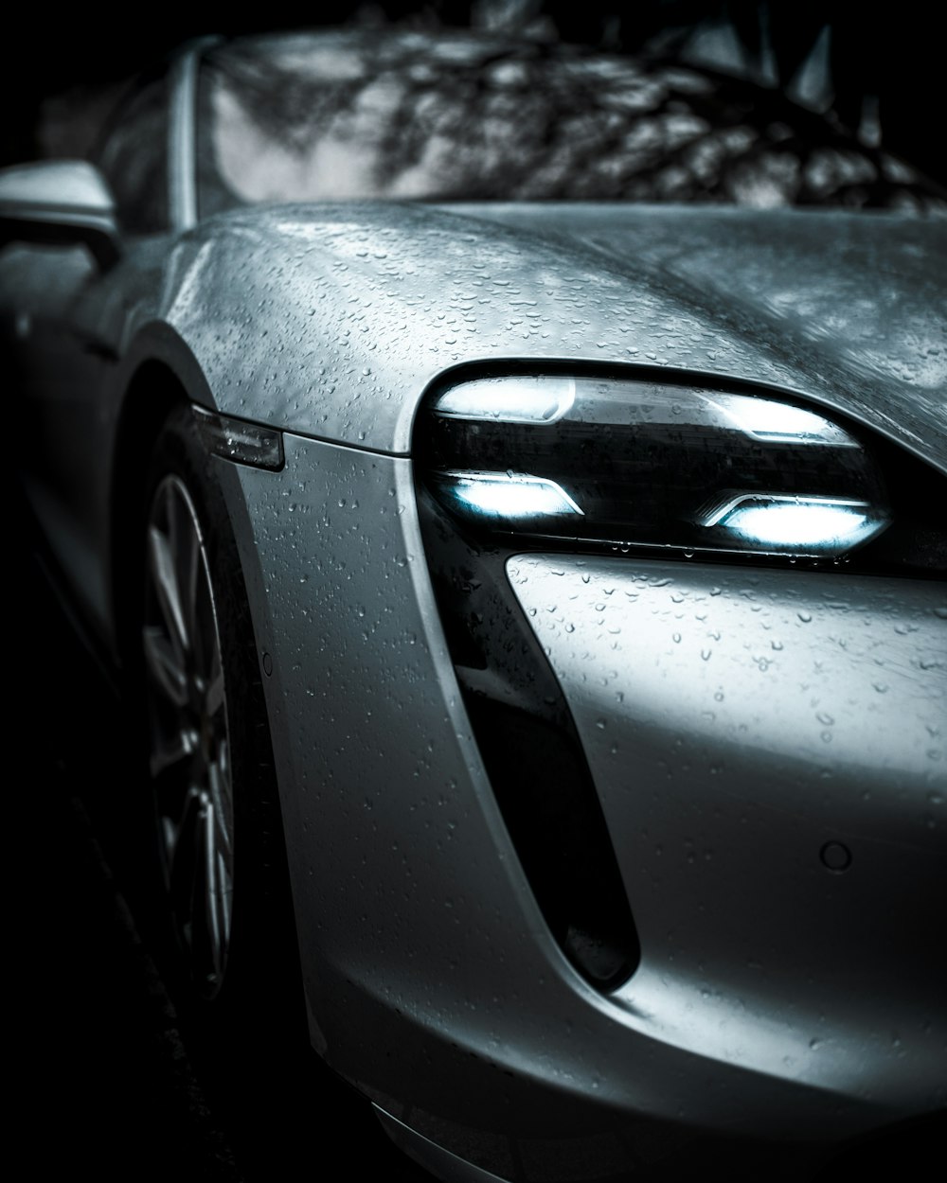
| the tire length estimate (feet) | 2.1 |
| viewer distance to the tire (feet) | 5.9 |
